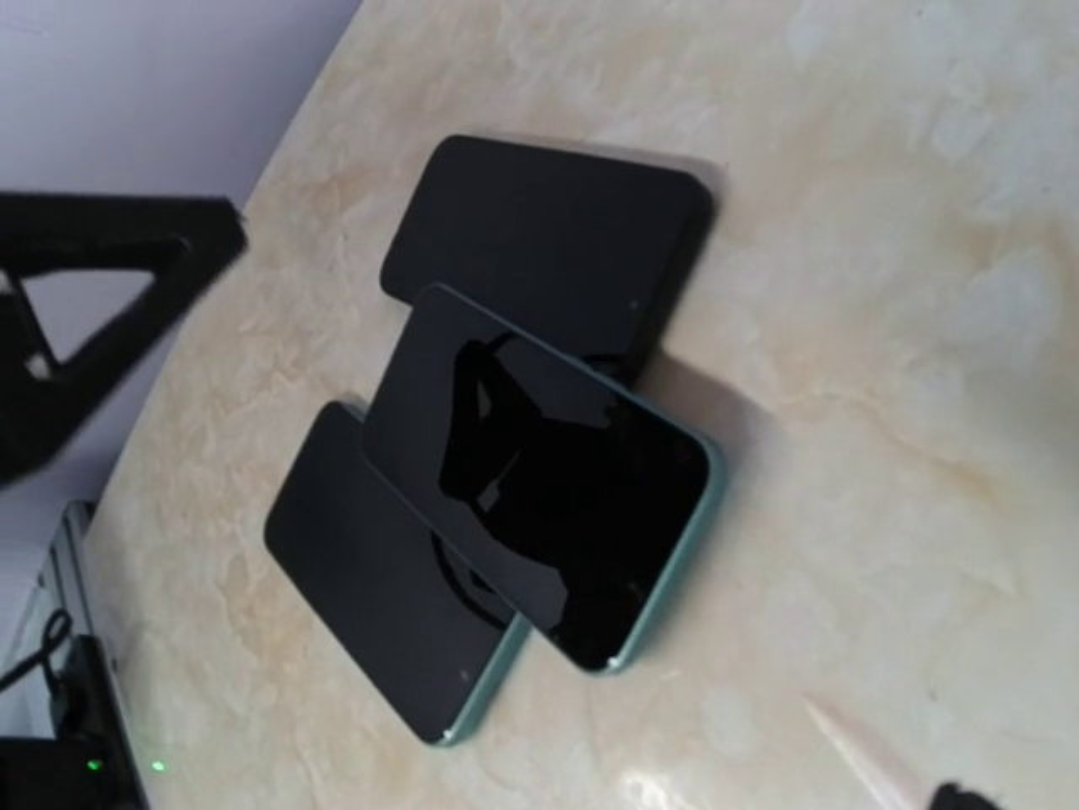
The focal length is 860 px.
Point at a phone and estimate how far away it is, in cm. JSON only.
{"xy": [567, 490], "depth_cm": 23.9}
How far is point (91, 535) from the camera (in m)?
0.53
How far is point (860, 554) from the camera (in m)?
0.20
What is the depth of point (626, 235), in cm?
25.9
